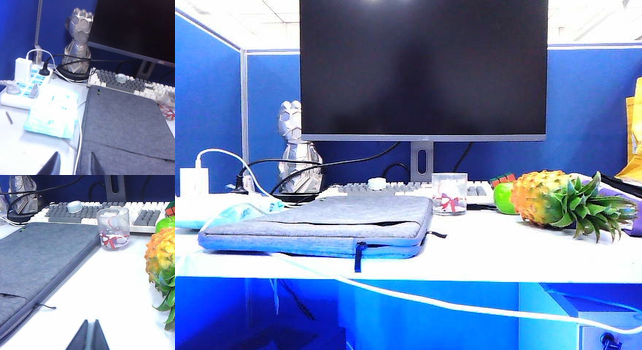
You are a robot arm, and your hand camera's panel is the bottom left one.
How far should you strafe to line up with the pineapple seen at <173, 254>?
Right: 91mm.
how much further forward from the fingertips to the pineapple seen at <173, 254>
211mm.
